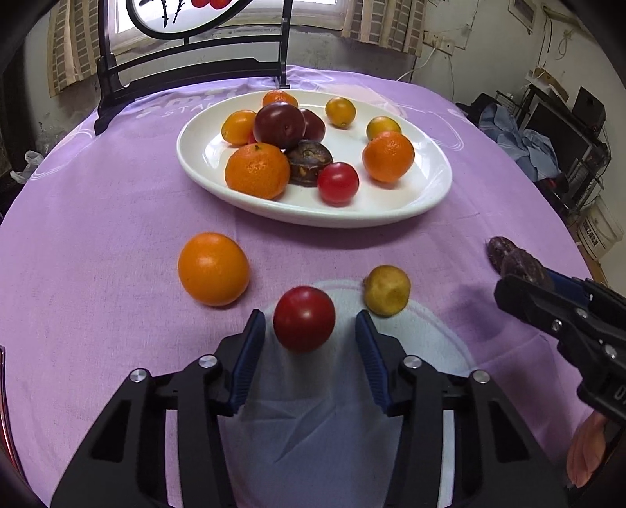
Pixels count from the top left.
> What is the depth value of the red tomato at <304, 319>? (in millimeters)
102 mm.
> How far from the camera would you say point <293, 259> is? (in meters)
0.148 m.
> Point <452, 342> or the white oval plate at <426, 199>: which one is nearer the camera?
Point <452, 342>.
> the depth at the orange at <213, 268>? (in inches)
4.2 in.
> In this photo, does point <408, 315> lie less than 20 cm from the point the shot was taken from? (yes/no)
Yes.
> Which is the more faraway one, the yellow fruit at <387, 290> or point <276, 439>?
The yellow fruit at <387, 290>.
